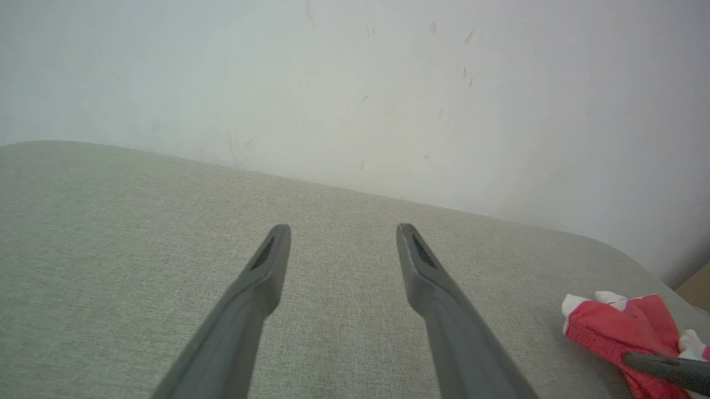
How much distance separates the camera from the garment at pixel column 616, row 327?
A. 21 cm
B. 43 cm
A

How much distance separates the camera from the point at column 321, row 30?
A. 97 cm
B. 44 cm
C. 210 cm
B

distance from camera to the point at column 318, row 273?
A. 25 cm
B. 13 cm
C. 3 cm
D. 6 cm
A

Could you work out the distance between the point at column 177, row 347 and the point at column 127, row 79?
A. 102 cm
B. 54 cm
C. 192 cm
B

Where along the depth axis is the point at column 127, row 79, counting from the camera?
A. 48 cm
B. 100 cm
A

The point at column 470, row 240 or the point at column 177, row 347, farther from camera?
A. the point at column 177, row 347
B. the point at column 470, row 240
B

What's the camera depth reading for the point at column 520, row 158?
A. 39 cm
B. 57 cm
B

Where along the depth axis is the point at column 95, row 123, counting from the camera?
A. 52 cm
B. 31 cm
A

